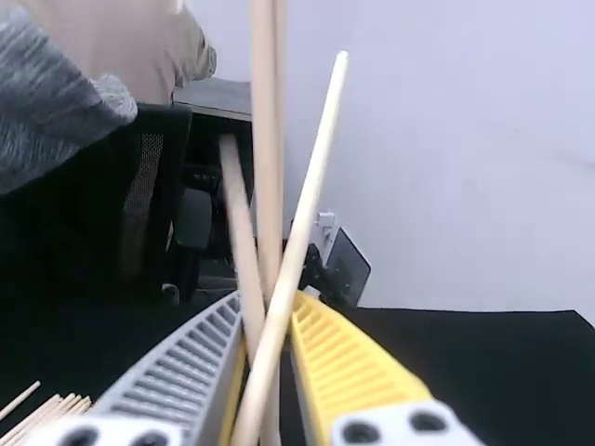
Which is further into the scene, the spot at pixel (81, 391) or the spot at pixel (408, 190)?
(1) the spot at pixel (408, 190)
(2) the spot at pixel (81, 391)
1
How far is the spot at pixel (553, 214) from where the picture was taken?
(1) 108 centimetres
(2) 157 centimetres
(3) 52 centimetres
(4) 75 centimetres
4
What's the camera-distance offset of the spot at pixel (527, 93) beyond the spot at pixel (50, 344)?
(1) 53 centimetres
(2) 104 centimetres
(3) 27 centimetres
3
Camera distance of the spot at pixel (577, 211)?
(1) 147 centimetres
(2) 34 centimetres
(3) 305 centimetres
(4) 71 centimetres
4
